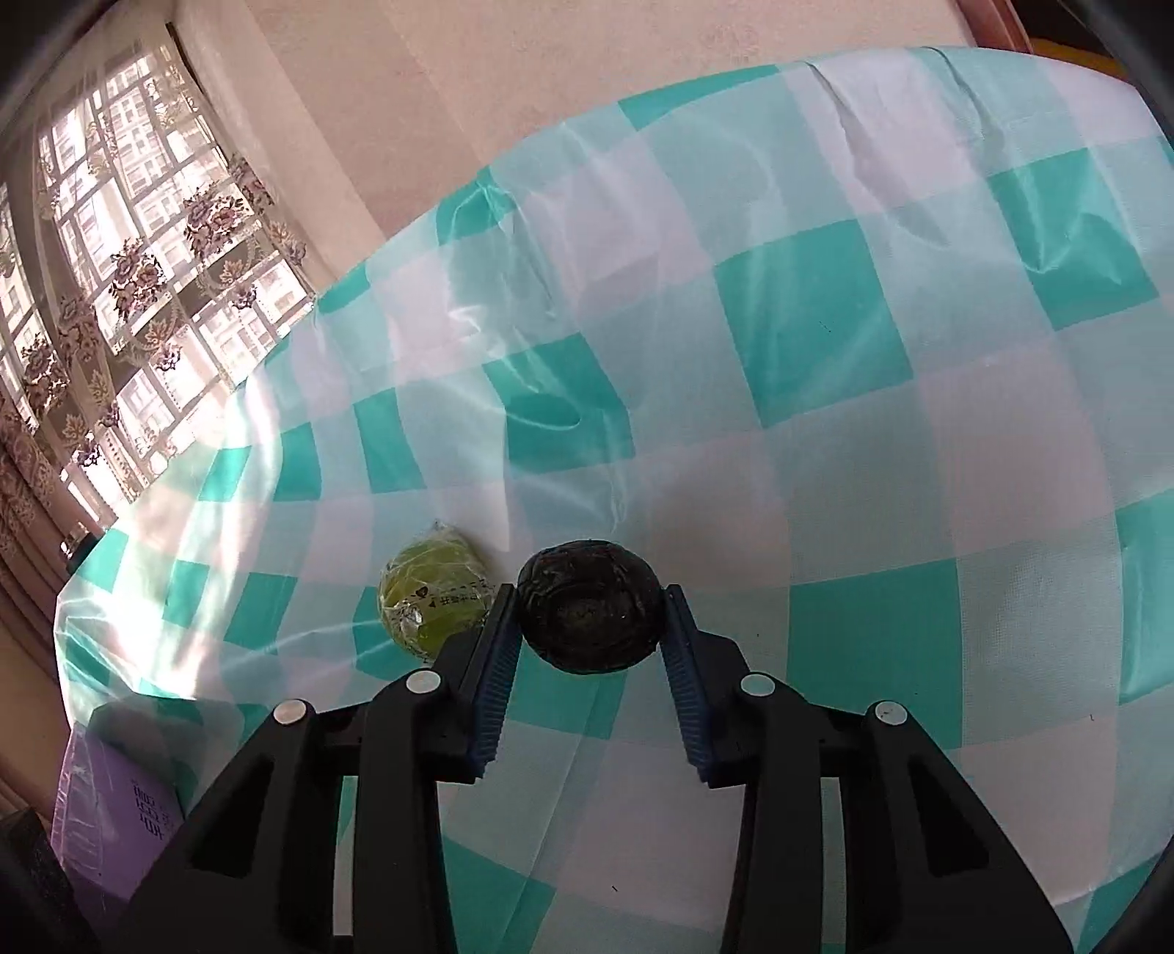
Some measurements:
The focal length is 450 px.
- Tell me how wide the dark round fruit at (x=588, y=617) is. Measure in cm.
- I'd put it at 3.7 cm.
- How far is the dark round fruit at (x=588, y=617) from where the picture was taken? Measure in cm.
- The dark round fruit at (x=588, y=617) sits about 10.8 cm away.
